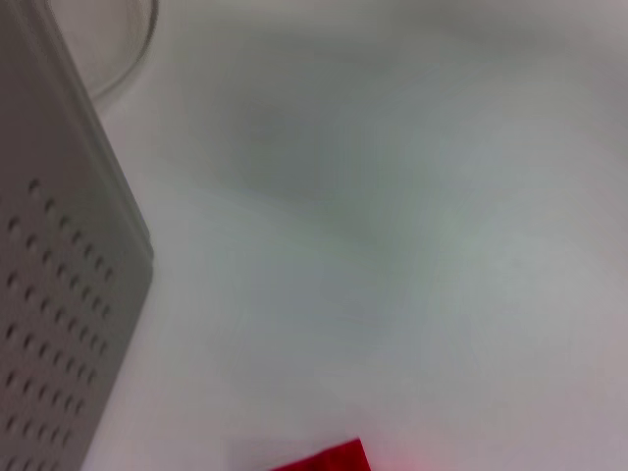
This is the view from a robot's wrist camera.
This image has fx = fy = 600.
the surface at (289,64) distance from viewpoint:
30.1 cm
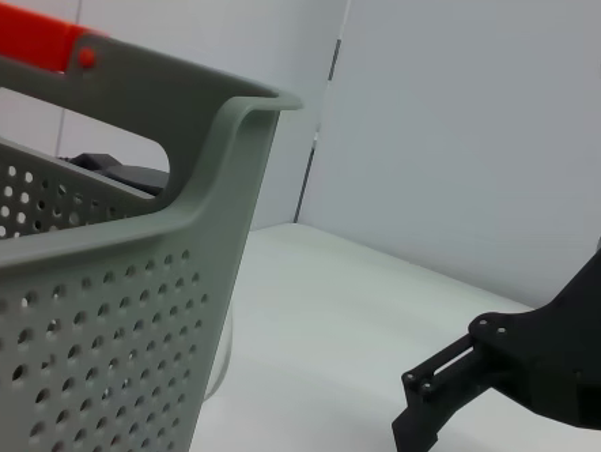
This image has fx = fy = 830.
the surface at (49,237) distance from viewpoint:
20.5 cm
